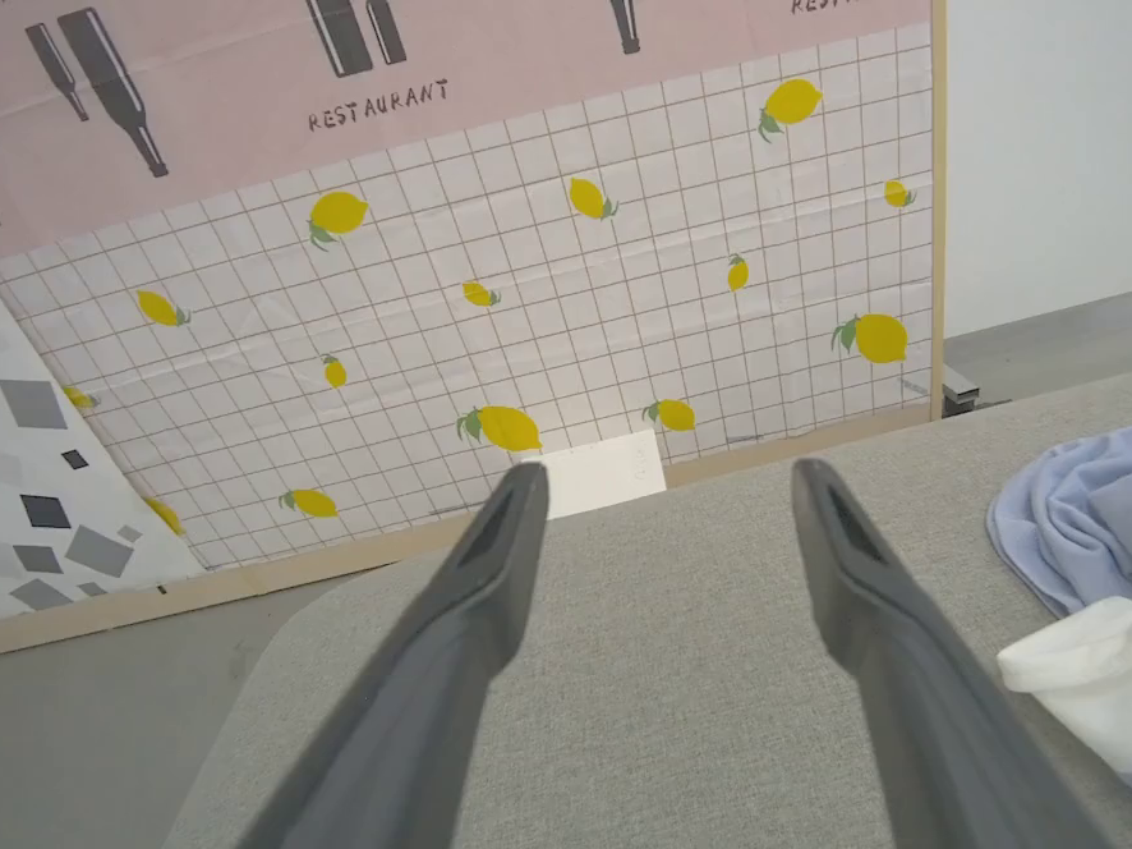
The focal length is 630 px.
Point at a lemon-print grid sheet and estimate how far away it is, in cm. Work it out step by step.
Location: (512, 321)
Edge pixels: (84, 413), (930, 209)
Size in the image = sqrt((930 - 84)^2 + (413 - 209)^2) = 870 px
Physical size ≈ 123.0 cm
Depth = focal length * physical size / size in the image = 630 * 123.0 / 870 = 89.1 cm
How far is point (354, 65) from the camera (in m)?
0.70
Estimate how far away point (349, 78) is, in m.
0.71
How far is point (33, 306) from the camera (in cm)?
78.3
